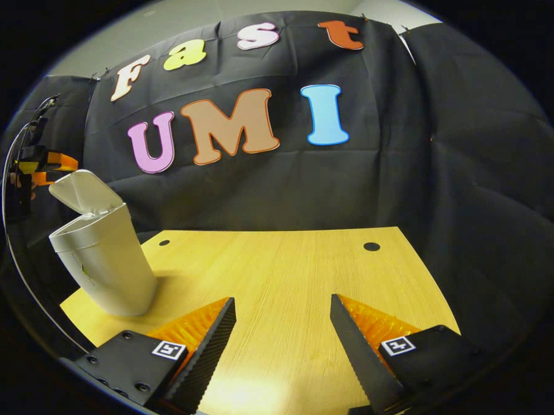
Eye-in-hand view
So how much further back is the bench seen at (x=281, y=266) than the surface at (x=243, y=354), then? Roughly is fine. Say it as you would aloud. Two hundred eighty-four millimetres.
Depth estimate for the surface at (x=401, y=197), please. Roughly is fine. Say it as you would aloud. Seven hundred fifty-five millimetres.
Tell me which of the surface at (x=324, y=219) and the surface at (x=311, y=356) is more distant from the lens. The surface at (x=324, y=219).
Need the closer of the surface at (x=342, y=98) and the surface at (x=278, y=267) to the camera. The surface at (x=278, y=267).
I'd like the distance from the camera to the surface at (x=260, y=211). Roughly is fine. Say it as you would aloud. Eight hundred fifty-five millimetres.
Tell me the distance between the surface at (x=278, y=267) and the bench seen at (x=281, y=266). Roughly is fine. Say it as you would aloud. Nine millimetres.
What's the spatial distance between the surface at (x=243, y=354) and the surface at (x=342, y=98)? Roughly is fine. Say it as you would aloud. Nine hundred forty-five millimetres.
